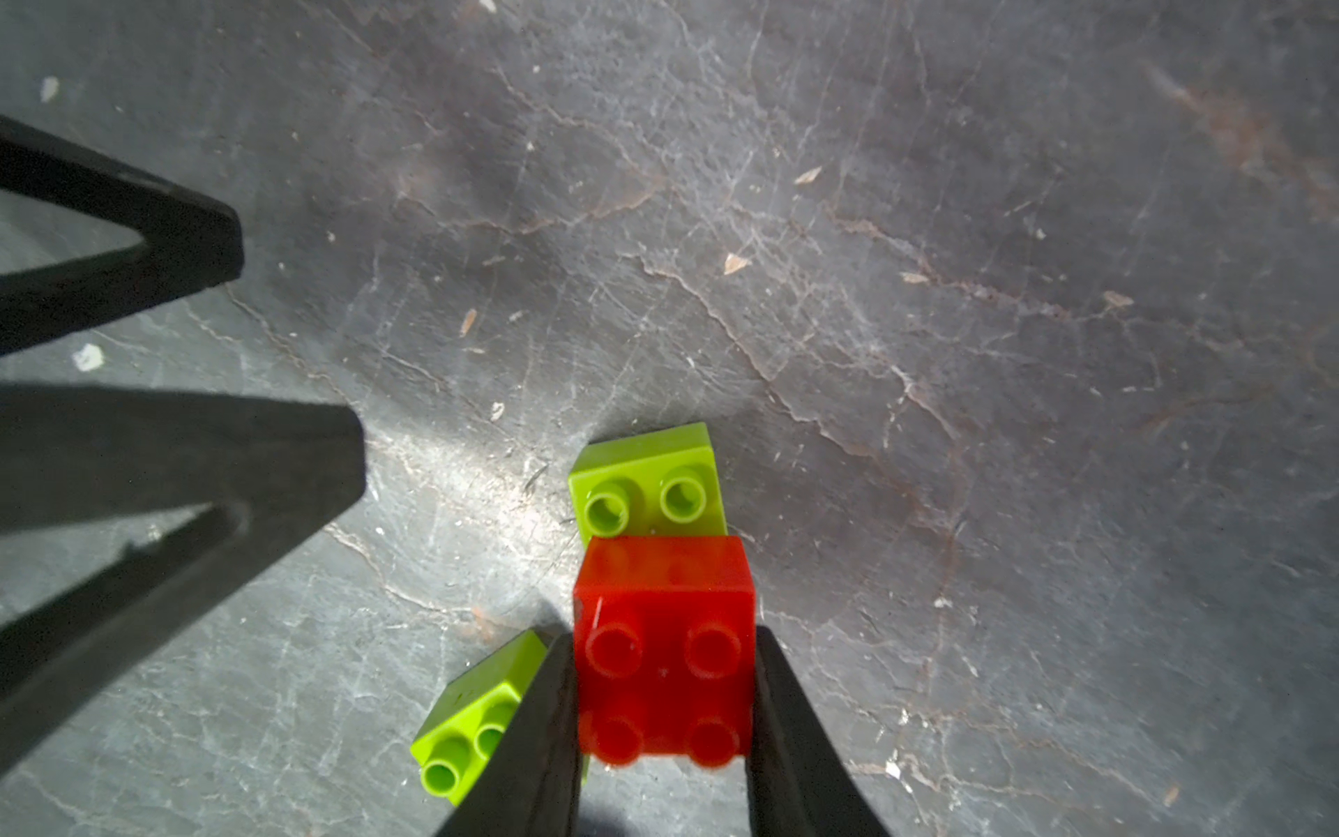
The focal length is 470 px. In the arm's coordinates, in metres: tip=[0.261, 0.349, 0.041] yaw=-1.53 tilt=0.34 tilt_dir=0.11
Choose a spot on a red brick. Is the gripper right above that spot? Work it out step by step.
Red brick: pixel (662, 588)
Where the gripper would land: (662, 676)
Gap right in the picture ≈ 0.000 m
Gap up in the picture ≈ 0.023 m
Picture right, in the arm's axes = (cos(yaw), sin(yaw)) = (cos(-1.53), sin(-1.53)) = (0.041, -0.999)
Picture up, in the arm's axes = (-sin(yaw), cos(yaw)) = (0.999, 0.041)
Move = gap right · picture right + gap up · picture up = 0.000 · (0.041, -0.999) + 0.023 · (0.999, 0.041) = (0.023, 0.001) m
New position = tip + move = (0.261, 0.349) + (0.023, 0.001) = (0.284, 0.350) m
Distance to move = √(0.023² + 0.001²) = 0.023 m
Lined up (within 0.02 m)? 0.023 ≥ 0.02, so no
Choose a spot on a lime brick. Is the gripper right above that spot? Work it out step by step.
Lime brick: pixel (649, 479)
Where the gripper would land: (662, 676)
Gap right in the picture ≈ -0.004 m
Gap up in the picture ≈ 0.035 m
Picture right, in the arm's axes = (cos(yaw), sin(yaw)) = (cos(-1.53), sin(-1.53)) = (0.041, -0.999)
Picture up, in the arm's axes = (-sin(yaw), cos(yaw)) = (0.999, 0.041)
Move = gap right · picture right + gap up · picture up = -0.004 · (0.041, -0.999) + 0.035 · (0.999, 0.041) = (0.035, 0.005) m
New position = tip + move = (0.261, 0.349) + (0.035, 0.005) = (0.296, 0.354) m
Distance to move = √(0.035² + 0.005²) = 0.035 m
Lined up (within 0.02 m)? 0.035 ≥ 0.02, so no
